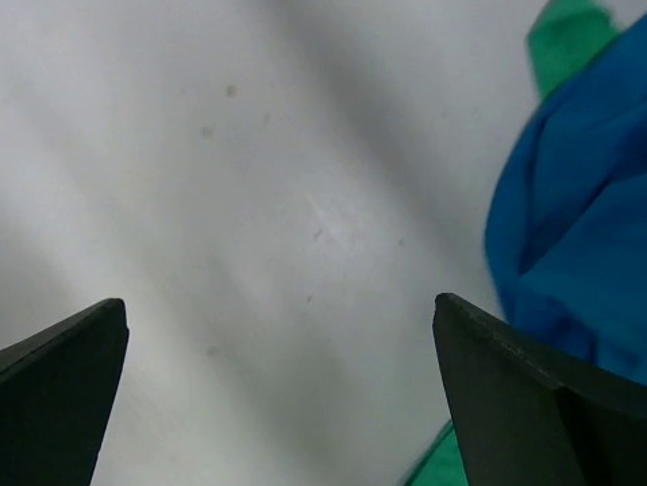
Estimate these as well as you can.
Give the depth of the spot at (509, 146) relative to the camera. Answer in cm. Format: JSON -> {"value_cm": 33.0}
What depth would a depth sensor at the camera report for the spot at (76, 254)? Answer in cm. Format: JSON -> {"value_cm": 27.3}
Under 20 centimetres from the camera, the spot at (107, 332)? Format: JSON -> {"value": true}
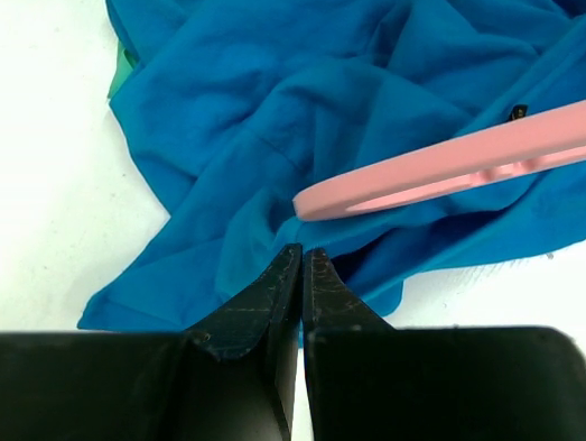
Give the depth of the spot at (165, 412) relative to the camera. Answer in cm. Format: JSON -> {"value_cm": 3.8}
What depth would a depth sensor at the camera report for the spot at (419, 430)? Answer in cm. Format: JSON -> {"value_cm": 2.9}
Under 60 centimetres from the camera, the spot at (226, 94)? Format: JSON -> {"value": true}
